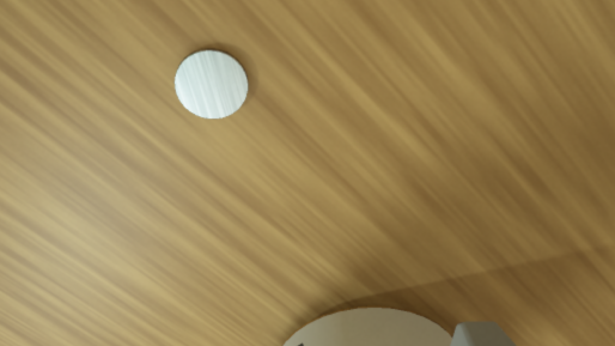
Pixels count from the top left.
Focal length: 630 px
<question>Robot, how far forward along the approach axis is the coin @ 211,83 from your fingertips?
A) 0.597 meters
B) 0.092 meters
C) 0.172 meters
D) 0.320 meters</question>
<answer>B</answer>
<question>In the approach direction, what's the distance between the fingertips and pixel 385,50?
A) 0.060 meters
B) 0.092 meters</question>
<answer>B</answer>
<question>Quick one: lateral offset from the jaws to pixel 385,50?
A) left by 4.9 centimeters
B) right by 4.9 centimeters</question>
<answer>B</answer>
